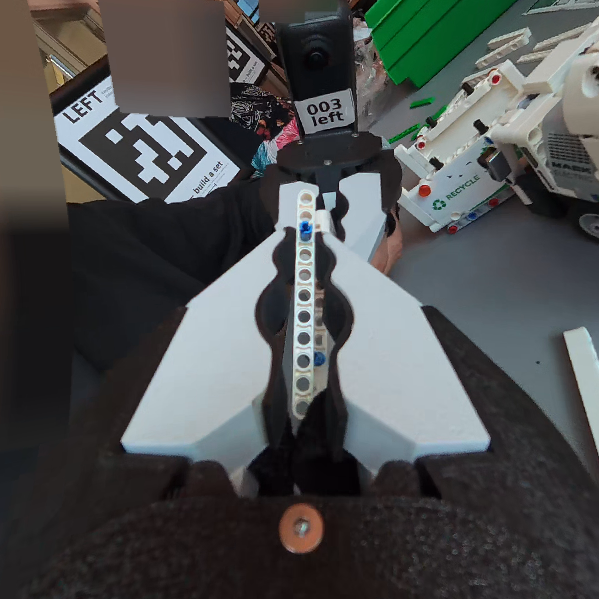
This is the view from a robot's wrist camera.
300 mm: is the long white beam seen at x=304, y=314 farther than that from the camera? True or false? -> False.
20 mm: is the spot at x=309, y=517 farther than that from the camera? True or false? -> True.
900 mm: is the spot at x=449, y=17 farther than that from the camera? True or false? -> False.
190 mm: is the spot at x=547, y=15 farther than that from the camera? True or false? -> True.
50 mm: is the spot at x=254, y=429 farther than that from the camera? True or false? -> True.
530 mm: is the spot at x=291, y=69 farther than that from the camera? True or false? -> False.
